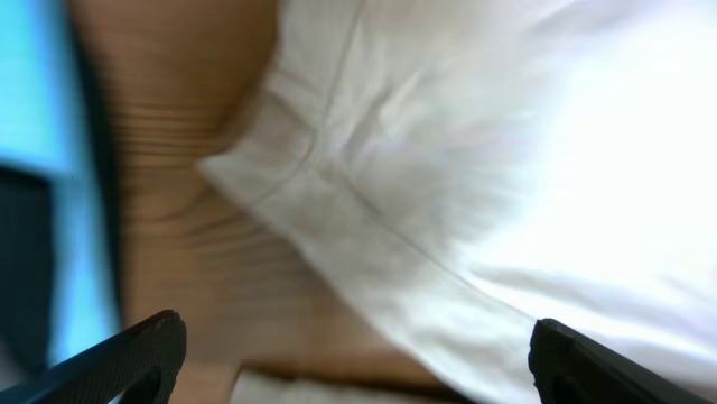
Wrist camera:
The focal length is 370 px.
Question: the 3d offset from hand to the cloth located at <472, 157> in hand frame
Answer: 5.1 centimetres right; 1.9 centimetres up; 8.4 centimetres forward

